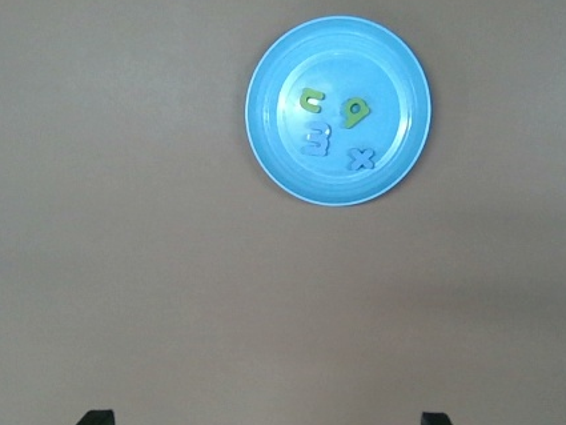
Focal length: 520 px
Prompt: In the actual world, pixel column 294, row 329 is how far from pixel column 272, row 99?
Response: ~27.4 cm

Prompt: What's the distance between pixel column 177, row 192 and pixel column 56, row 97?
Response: ~18.1 cm

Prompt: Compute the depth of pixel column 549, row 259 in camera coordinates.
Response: ~57.5 cm

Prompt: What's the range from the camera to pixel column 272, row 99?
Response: ~58.5 cm

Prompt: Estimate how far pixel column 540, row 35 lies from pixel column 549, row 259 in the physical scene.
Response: ~24.4 cm

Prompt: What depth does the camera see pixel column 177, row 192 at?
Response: ~62.3 cm

